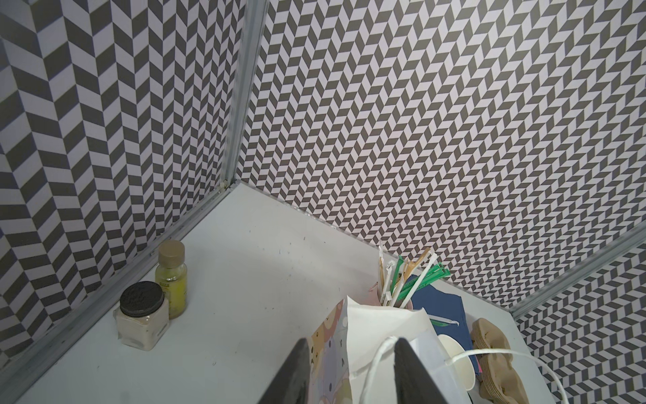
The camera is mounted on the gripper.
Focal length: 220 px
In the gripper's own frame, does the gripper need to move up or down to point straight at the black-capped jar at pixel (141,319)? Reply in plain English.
In the end effector's frame, the vertical direction toward the black-capped jar at pixel (141,319) is down.
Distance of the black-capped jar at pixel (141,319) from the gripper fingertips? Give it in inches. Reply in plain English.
The separation between the fingertips and the black-capped jar at pixel (141,319) measures 13.3 inches.
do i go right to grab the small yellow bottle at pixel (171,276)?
No.
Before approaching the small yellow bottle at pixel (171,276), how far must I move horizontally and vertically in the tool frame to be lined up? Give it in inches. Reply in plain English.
In the gripper's frame, pointing the fingers straight at the small yellow bottle at pixel (171,276) calls for a shift of 9.7 inches to the left and 5.1 inches down.
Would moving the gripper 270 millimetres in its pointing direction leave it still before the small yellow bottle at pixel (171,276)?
No.
